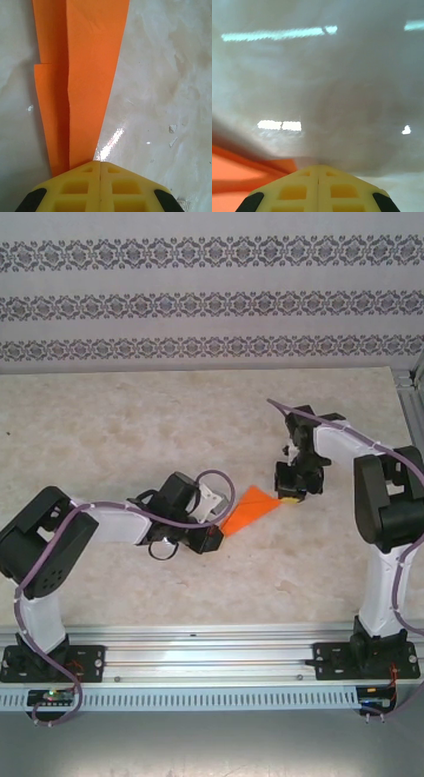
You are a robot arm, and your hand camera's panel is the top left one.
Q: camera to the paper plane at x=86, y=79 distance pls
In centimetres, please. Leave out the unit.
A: 9.2
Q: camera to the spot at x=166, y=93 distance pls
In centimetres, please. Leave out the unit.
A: 13.5
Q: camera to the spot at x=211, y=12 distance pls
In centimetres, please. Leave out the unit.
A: 18.9
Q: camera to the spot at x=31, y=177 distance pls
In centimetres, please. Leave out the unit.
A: 7.8
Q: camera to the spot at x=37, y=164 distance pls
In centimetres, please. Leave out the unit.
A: 8.0
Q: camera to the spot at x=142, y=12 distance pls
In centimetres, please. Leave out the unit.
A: 13.1
